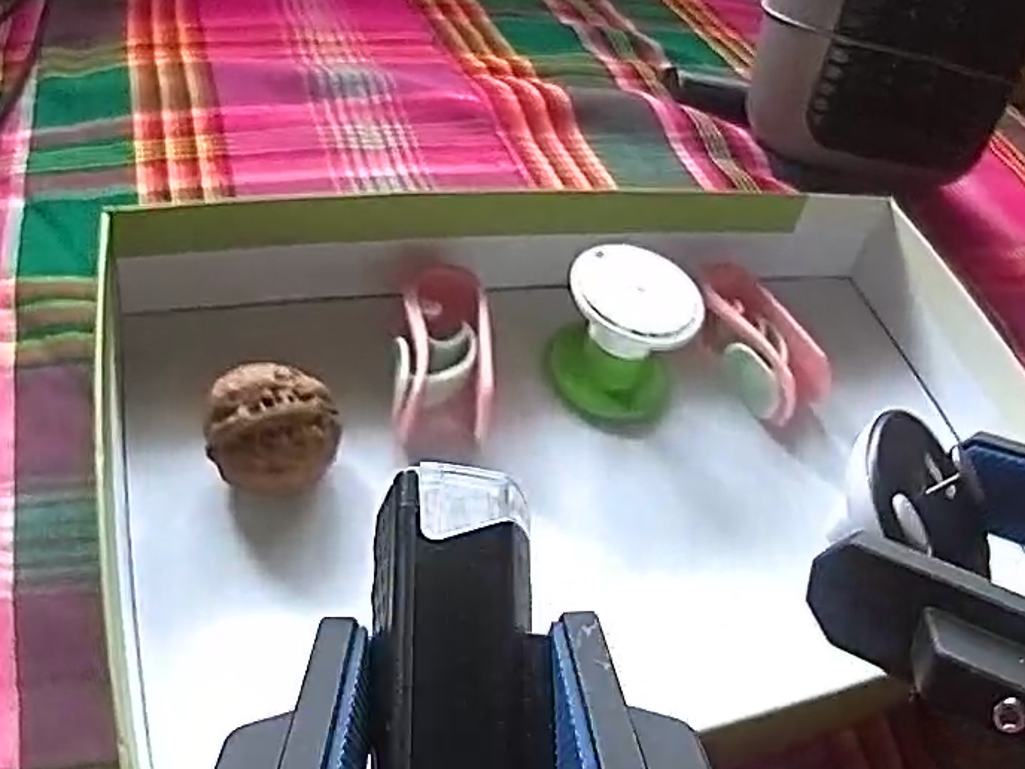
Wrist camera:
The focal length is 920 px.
Question: How far do you reckon the pink clip at pixel (443, 365) is from the white tray at pixel (949, 306)? Tell me briefly.
Answer: About 16.0 centimetres apart.

Question: I want to know how far the walnut at pixel (274, 428) is from the white-and-green spool at pixel (629, 336). Tell me briefly.
Answer: Looks like 8.4 centimetres.

Question: Check whether the walnut measures more than 1 centimetre from side to side. (yes/no)
Answer: yes

Question: Camera-to-pink clip range? Answer in a sentence.
Answer: The camera is 22.4 centimetres from the pink clip.

